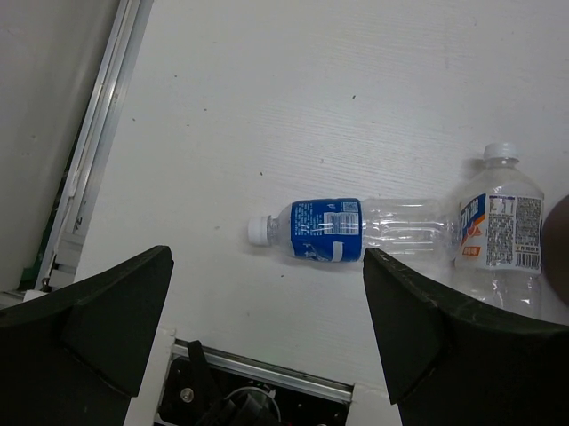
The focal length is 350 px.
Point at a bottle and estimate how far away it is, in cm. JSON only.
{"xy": [499, 256], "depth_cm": 31.8}
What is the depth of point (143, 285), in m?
0.121
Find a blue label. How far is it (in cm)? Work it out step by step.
Position in the image: (324, 225)
Opposite edges: (291, 230), (361, 230)
Size in pixels = 361 - 291 = 70 px
Real size ≈ 6.7 cm
Depth = focal length · real size / size in pixels = 350 · 6.7 / 70 = 33.5 cm
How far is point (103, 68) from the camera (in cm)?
46.8
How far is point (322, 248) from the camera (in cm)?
34.0
